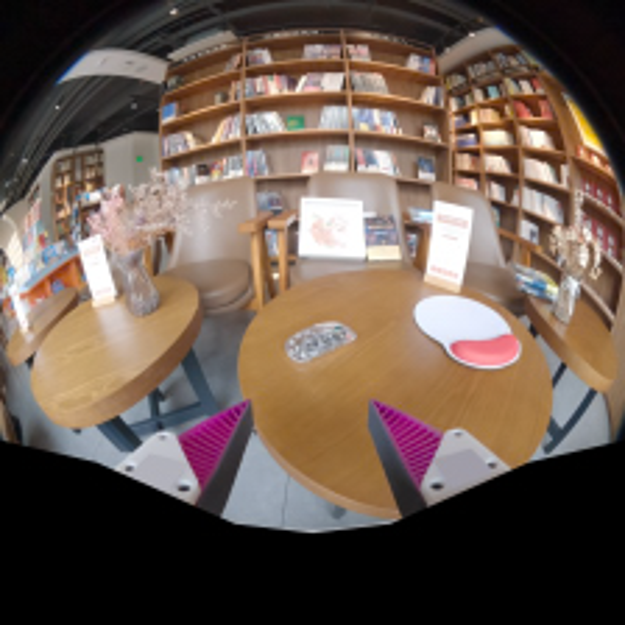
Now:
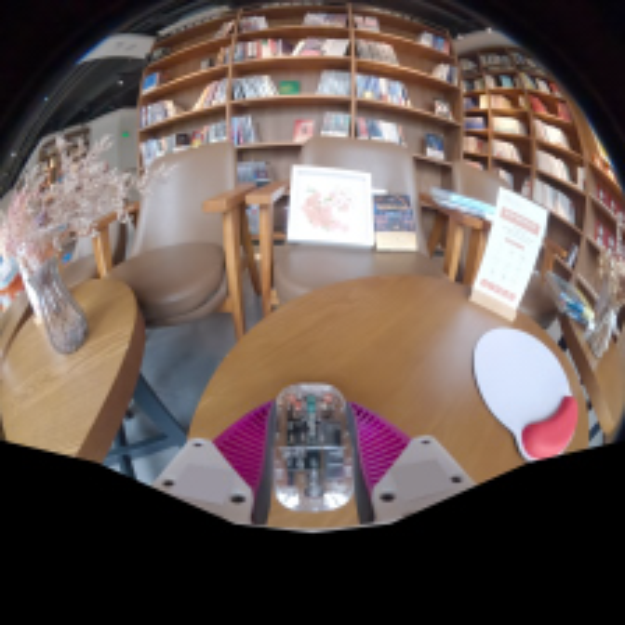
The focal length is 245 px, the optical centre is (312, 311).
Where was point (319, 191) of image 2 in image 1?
[322, 216]
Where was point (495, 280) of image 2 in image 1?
[441, 265]
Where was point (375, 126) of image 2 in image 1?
[371, 156]
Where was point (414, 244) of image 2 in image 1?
[397, 254]
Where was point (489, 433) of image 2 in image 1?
[421, 342]
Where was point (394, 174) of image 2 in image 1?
[382, 199]
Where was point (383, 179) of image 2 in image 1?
[373, 204]
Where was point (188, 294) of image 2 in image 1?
[225, 292]
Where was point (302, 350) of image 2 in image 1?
[307, 303]
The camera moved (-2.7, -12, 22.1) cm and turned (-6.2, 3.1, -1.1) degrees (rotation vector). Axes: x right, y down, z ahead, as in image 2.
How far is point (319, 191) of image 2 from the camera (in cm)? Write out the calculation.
In image 1: (322, 216)
Lens distortion: too large to triangulate
Depth: about 79.0 cm
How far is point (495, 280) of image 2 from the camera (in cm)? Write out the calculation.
In image 1: (441, 265)
Lens distortion: too large to triangulate
Depth: about 35.1 cm
